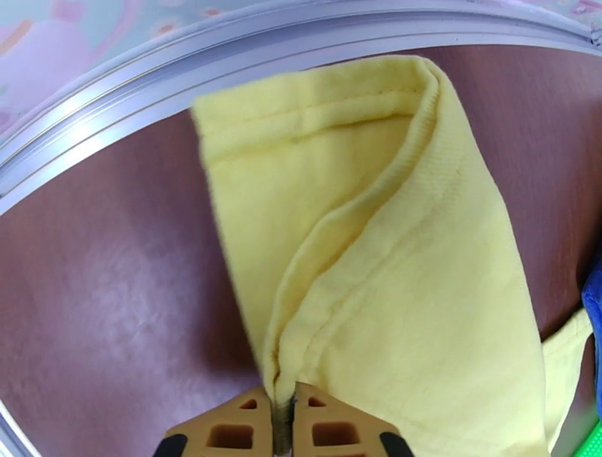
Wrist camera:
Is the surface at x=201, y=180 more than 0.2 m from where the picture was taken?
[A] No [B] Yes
A

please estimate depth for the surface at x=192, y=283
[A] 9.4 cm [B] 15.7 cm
A

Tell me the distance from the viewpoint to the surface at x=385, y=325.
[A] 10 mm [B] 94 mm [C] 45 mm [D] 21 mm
B

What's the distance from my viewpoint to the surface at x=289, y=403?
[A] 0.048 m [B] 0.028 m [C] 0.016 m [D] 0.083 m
D

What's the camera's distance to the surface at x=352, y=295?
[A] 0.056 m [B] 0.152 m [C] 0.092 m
C

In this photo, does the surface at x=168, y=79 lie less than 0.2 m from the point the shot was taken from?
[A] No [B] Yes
B

